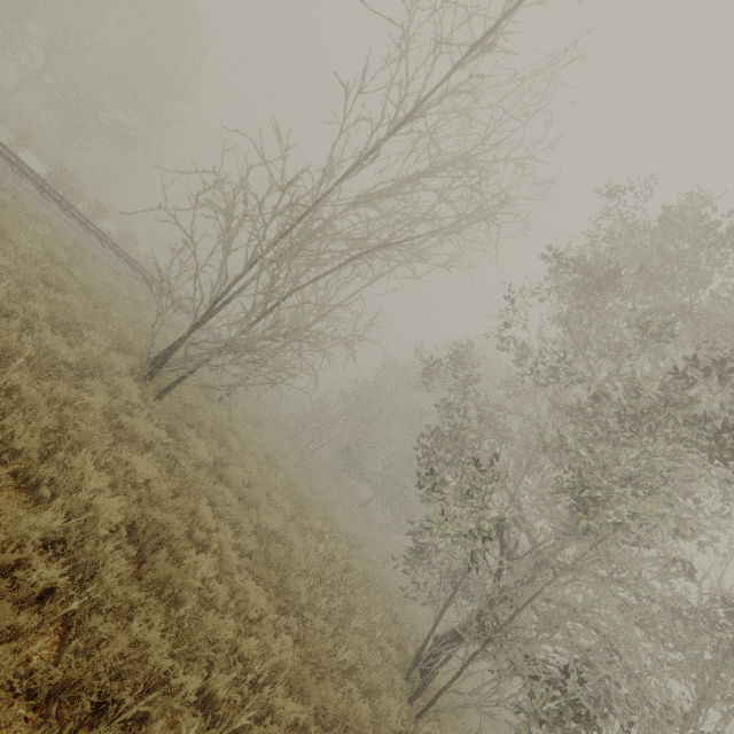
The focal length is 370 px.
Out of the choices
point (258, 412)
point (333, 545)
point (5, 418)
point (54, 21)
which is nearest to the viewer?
point (5, 418)

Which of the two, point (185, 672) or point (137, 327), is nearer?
point (185, 672)

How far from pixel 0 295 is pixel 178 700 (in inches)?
265

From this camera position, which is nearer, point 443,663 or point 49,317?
point 49,317

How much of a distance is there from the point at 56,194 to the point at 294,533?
55.7ft

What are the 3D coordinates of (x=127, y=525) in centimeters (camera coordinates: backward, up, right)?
(-533, -231, -347)

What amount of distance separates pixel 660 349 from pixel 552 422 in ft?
9.92

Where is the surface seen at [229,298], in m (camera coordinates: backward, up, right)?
(-10.44, 1.94, -3.90)

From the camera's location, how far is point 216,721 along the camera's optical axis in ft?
13.8

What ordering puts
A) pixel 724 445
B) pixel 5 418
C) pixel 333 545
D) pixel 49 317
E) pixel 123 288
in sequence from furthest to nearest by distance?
1. pixel 123 288
2. pixel 333 545
3. pixel 49 317
4. pixel 724 445
5. pixel 5 418

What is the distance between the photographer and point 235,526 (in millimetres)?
7508

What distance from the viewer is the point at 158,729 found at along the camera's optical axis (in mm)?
3268

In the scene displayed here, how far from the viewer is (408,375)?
26.9m

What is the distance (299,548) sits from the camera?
9.59m

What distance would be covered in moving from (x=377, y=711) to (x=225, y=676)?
3998mm

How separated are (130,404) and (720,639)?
13631 mm

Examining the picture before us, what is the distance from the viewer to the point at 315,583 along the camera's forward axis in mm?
7898

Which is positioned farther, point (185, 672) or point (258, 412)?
point (258, 412)

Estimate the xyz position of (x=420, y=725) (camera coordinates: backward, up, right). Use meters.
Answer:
(-7.81, -7.63, 1.13)

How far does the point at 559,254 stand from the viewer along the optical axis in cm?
952

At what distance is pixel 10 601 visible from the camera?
133 inches

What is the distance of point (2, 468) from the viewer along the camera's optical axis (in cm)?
398
